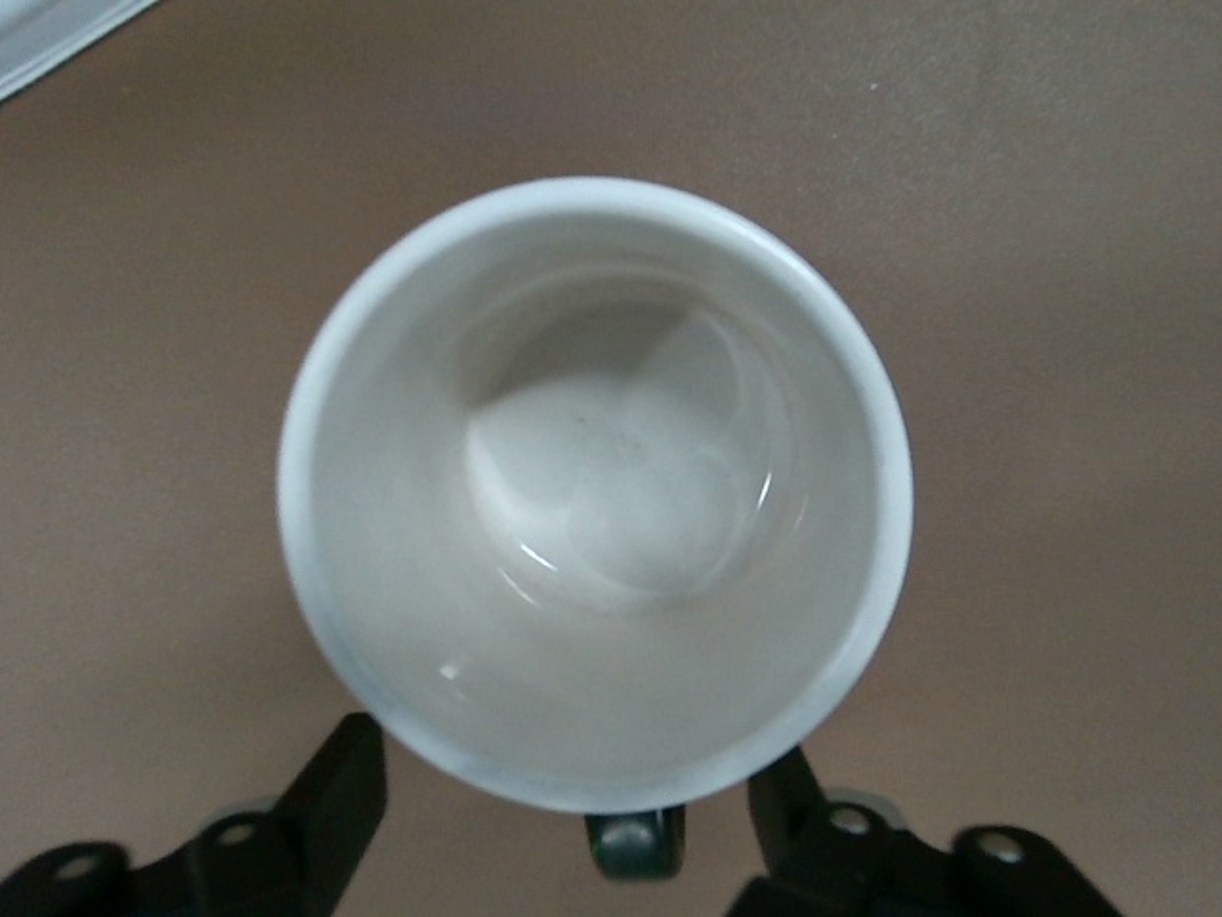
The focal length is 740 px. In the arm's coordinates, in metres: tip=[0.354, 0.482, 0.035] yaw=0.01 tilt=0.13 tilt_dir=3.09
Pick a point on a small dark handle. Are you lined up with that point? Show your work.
Small dark handle: pixel (634, 841)
Going straight down, the gripper lands at: (591, 668)
Error right in the image ≈ 0.017 m
Error up in the image ≈ -0.013 m
Image right, in the arm's axes = (cos(yaw), sin(yaw)) = (cos(0.01), sin(0.01)) = (1.000, 0.010)
Image up, in the arm's axes = (-sin(yaw), cos(yaw)) = (-0.010, 1.000)
Move = error right * image right + error up * image up = 0.017 * (1.000, 0.010) + (-0.013) * (-0.010, 1.000) = (0.017, -0.013) m
Goal = tip + move = (0.354, 0.482) + (0.017, -0.013) = (0.371, 0.469) m
Length of the move = sqrt(0.017^2 + (-0.013)^2) = 0.021 m
Lined up (within 0.02 m)? 0.021 >= 0.02, so no
